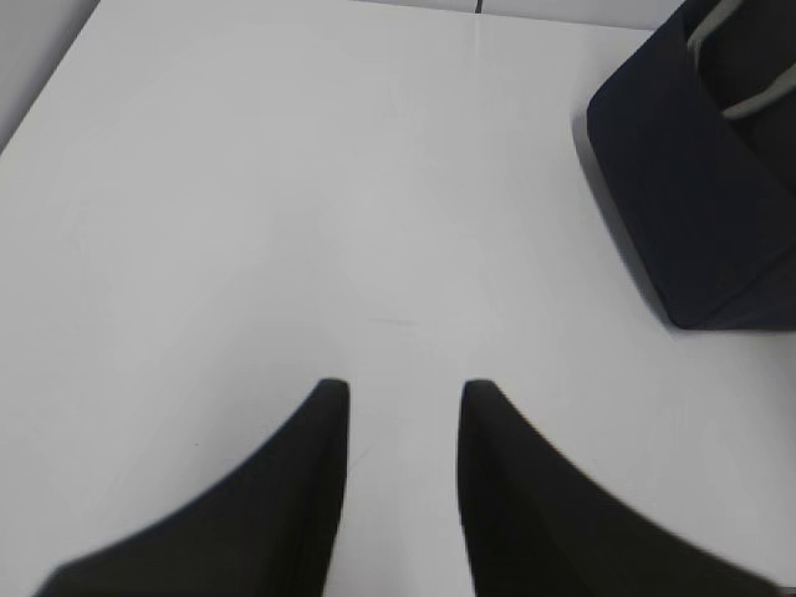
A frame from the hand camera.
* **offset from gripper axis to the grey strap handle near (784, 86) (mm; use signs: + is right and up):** [+222, +48]
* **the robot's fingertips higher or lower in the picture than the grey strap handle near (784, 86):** lower
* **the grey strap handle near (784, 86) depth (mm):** 361
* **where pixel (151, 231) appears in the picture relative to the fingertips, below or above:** above
